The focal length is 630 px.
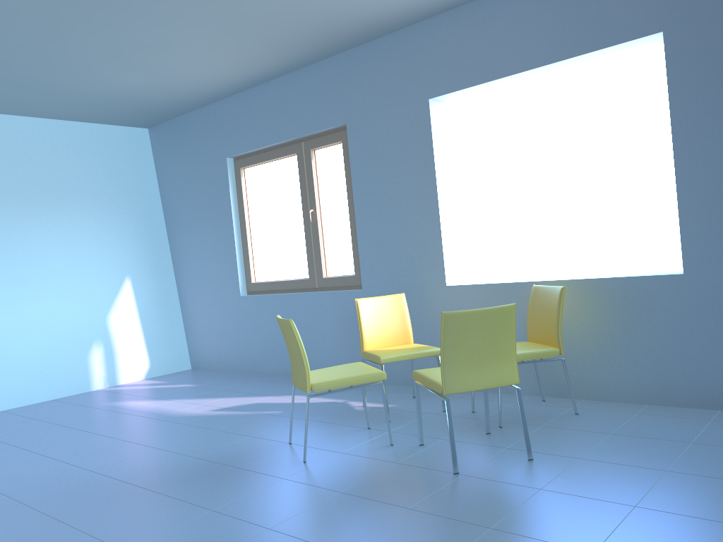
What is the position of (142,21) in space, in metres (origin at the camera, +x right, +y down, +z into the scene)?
(-1.32, -1.50, 3.76)

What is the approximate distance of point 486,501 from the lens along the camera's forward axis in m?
2.36

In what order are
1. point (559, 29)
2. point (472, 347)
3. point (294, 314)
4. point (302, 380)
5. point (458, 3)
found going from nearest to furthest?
point (472, 347) → point (302, 380) → point (559, 29) → point (458, 3) → point (294, 314)

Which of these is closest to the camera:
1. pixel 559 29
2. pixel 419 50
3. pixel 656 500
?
pixel 656 500

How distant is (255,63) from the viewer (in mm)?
4736

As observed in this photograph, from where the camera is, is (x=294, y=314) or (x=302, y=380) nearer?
(x=302, y=380)

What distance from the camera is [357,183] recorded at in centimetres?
469

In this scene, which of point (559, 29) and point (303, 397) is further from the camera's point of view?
point (303, 397)

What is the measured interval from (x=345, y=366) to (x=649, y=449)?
1.52 meters

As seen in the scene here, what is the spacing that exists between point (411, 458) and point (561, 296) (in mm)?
1209

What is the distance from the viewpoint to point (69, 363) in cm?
548

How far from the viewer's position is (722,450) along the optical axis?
2.65 m

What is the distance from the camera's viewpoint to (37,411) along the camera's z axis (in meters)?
4.91

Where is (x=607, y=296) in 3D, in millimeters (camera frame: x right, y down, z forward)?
(1393, 142, 3545)

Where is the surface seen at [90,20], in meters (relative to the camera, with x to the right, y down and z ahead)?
(-1.60, -1.47, 3.68)

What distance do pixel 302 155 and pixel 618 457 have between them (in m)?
3.39

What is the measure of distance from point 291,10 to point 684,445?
318 cm

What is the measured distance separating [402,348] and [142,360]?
3.18 m

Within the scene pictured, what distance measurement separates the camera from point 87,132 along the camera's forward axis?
600 centimetres

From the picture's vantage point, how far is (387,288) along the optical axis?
15.0 ft

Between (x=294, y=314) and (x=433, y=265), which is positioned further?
(x=294, y=314)

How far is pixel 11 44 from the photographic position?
393 cm

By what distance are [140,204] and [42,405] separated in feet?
6.99
